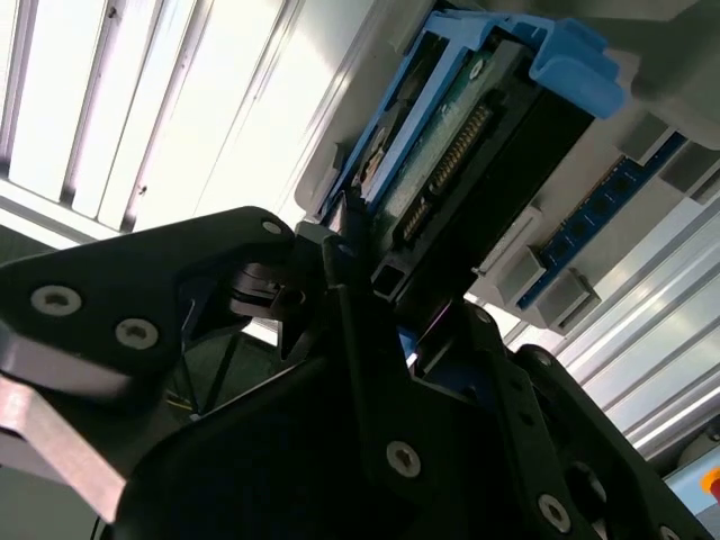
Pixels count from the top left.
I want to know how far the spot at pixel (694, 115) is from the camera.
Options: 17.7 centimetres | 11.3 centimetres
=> 11.3 centimetres
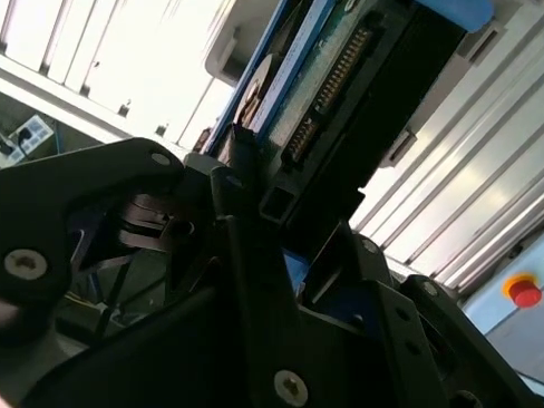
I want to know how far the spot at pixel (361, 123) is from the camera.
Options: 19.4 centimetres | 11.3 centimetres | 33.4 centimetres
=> 11.3 centimetres
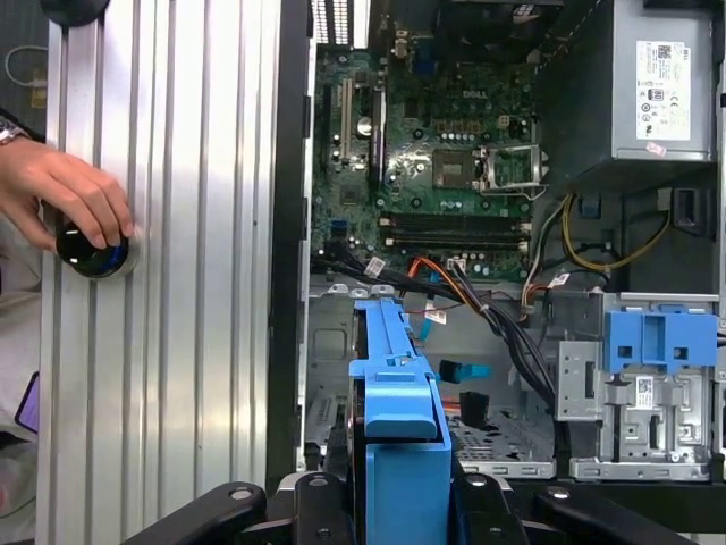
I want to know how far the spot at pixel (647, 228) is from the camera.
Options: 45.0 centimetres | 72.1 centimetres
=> 45.0 centimetres
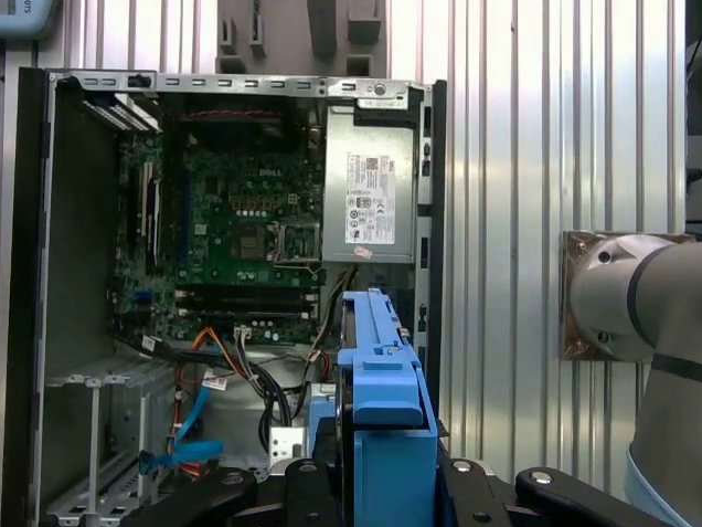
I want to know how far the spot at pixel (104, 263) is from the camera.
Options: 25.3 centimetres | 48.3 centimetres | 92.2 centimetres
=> 48.3 centimetres
